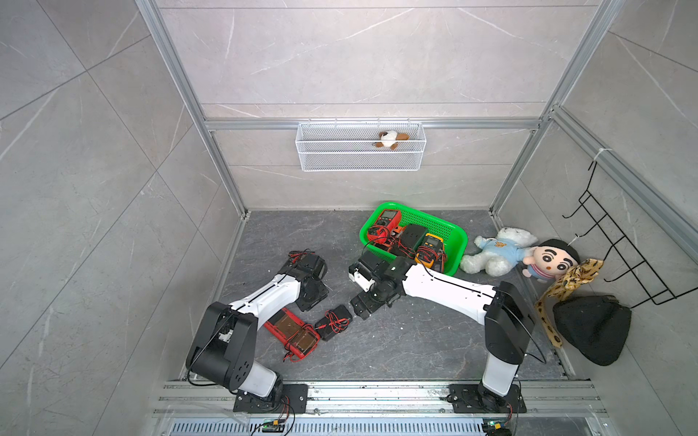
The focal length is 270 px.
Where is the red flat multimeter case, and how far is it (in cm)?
(299, 339), 81.8 cm
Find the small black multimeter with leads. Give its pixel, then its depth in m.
(335, 320), 0.855 m
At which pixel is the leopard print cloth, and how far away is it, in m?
(568, 280), 0.771 m
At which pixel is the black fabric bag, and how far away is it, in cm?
(599, 326), 67.1 cm
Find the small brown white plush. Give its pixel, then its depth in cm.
(387, 138), 88.4 cm
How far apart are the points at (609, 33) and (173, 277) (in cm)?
142.0
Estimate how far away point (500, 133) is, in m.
0.984
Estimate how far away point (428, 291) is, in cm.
55.5
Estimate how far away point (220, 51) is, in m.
0.777
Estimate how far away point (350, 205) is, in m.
1.259
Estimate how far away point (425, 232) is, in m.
1.032
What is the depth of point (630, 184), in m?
0.632
